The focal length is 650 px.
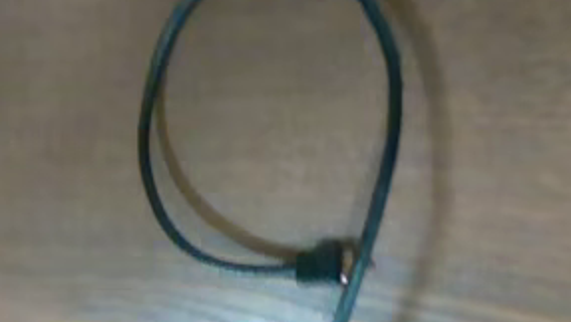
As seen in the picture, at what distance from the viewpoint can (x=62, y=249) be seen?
40.2cm

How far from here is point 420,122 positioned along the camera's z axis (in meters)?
0.242

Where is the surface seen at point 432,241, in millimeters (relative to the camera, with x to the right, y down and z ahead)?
(56, 30, 239)

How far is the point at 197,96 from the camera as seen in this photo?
1.055 feet

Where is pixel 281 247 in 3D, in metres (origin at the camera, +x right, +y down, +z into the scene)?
(-0.001, 0.039, 0.290)

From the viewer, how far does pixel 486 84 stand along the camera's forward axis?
0.737 feet

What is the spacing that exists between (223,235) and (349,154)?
0.272ft

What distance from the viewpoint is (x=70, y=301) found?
1.311ft

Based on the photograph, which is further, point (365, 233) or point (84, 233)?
point (84, 233)

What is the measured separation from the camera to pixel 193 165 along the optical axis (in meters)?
0.325

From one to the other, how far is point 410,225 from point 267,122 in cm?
8.4

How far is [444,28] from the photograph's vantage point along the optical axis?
0.235m

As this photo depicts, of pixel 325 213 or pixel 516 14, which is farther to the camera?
pixel 325 213

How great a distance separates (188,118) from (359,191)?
105mm

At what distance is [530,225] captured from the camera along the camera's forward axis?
0.214 m

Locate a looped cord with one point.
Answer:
(390, 74)
